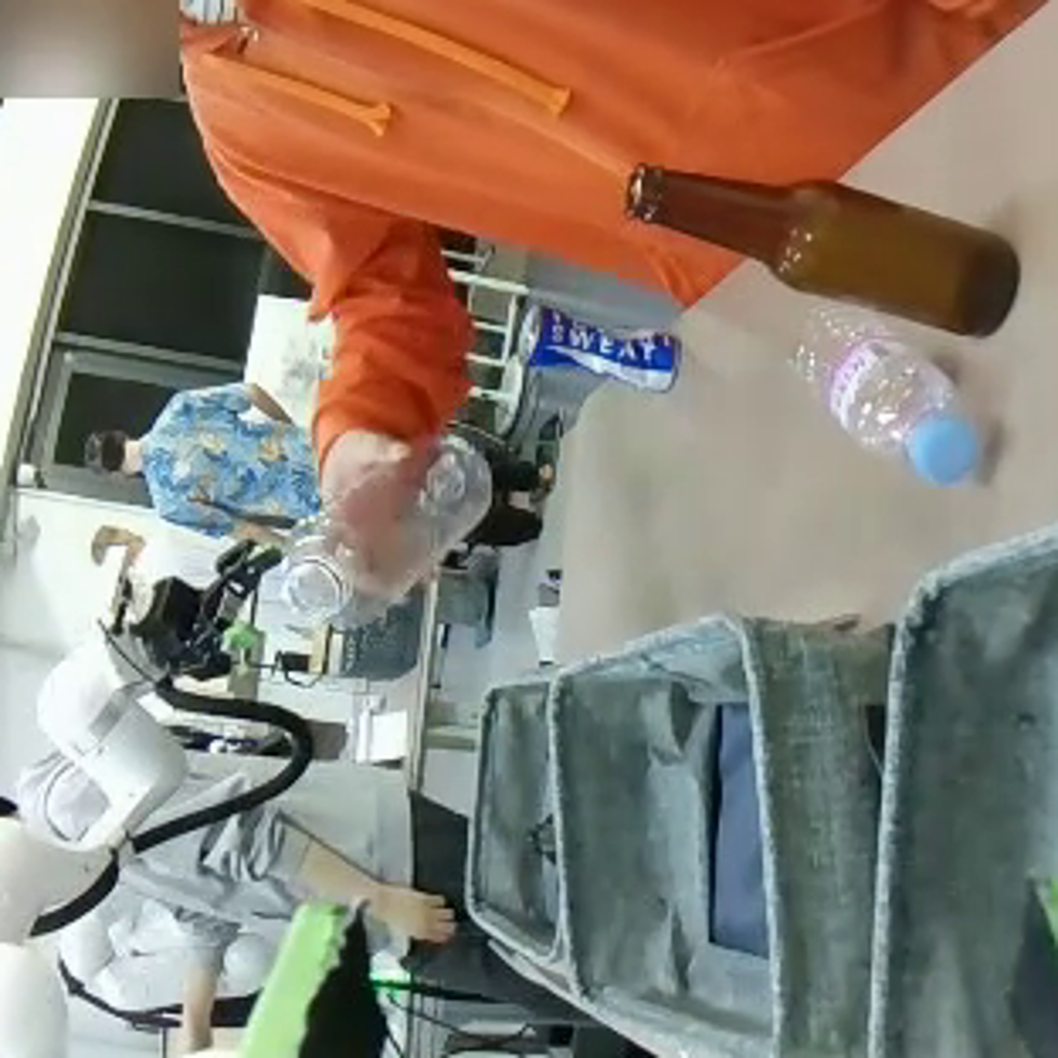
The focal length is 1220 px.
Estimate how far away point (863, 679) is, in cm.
56.6
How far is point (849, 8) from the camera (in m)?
0.79
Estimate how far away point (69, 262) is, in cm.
555.1
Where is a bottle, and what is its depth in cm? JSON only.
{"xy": [849, 245], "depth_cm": 54.1}
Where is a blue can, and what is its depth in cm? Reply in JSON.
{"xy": [639, 357], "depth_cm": 102.6}
